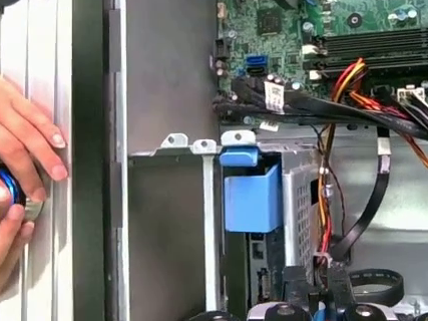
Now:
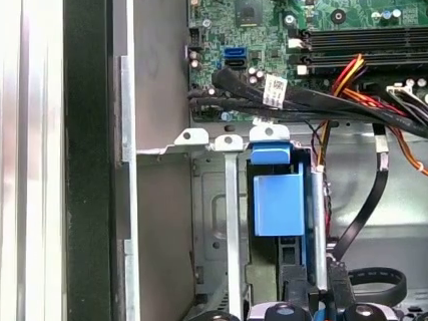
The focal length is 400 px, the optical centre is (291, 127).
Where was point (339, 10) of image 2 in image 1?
[355, 14]
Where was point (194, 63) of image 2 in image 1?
[220, 72]
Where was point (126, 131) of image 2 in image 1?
[119, 136]
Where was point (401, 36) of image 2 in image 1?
[417, 37]
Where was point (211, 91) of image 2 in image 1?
[235, 97]
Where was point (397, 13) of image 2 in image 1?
[413, 13]
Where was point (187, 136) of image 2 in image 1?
[171, 140]
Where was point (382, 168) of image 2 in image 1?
[383, 170]
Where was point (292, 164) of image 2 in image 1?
[265, 166]
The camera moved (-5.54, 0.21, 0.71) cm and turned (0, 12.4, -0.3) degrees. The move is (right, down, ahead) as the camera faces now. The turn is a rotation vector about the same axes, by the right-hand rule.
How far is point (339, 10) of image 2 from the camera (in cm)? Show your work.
Same point in image 1: (355, 14)
Lens distortion: small
Without the rotation = (355, 14) rotated by (0, -12.4, 0.3) degrees = (268, 15)
Parallax in x = 268 - 339 = -71 px
Pixels from centre = 268 - 291 = -23 px
Depth = (focal length * move right - pixels from centre * move ahead) / parallax = (400 * (-5.54) - (-23) * 0.71) / (-71) = (-2216 - (-16.33)) / (-71) = -2199.67 / (-71) = 31.0 cm
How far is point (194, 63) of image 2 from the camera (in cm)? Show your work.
Same point in image 1: (220, 72)
Lens distortion: small
Without the rotation = (220, 72) rotated by (0, -12.4, 0.3) degrees = (126, 68)
Parallax in x = 126 - 194 = -68 px
Pixels from centre = 126 - 291 = -165 px
Depth = (focal length * move right - pixels from centre * move ahead) / parallax = (400 * (-5.54) - (-165) * 0.71) / (-68) = (-2216 - (-117.15)) / (-68) = -2098.85 / (-68) = 30.9 cm
